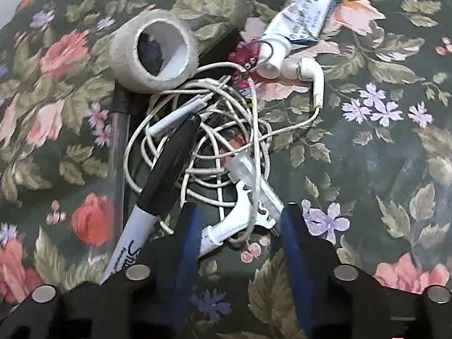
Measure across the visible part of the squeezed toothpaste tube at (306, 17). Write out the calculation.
Physical size ≈ 2.3 cm
Edge pixels: (286, 5), (322, 28)
Size in the image = √((322 - 286)² + (28 - 5)²) = 43 px
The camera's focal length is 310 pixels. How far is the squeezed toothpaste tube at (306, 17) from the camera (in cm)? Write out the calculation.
Distance = focal length × physical size / size in the image = 310 × 2.3 / 43 = 16.6 cm
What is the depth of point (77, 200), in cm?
15.4
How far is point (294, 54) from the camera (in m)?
0.161
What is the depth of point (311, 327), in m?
0.064
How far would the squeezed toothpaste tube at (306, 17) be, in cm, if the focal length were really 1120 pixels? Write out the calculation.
Distance = focal length × physical size / size in the image = 1120 × 2.3 / 43 = 59.9 cm
